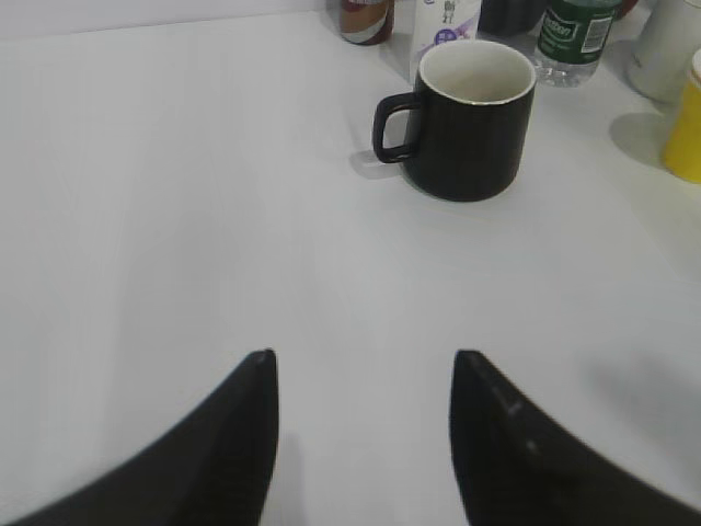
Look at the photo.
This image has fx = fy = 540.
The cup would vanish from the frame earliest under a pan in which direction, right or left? left
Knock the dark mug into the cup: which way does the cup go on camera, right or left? right
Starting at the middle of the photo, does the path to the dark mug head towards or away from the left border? away from
